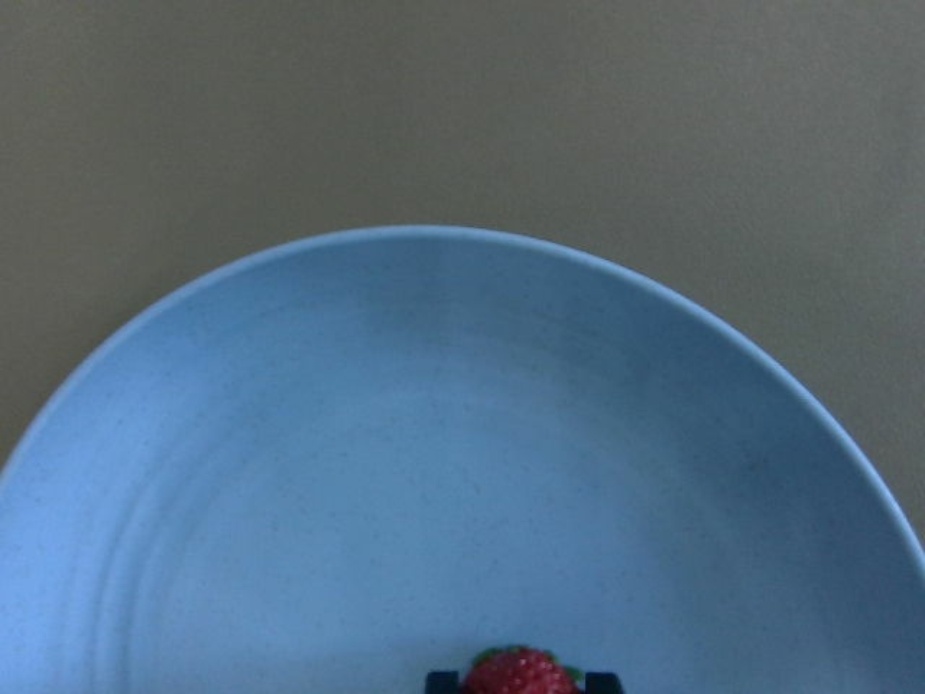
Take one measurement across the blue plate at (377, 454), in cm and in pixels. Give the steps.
Physical size ~ 18.6 cm
Edges: (12, 460), (866, 460)
Apparent size = 866 - 12 = 854 px
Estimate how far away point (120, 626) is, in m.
0.17
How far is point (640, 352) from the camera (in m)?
0.15
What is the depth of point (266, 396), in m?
0.17
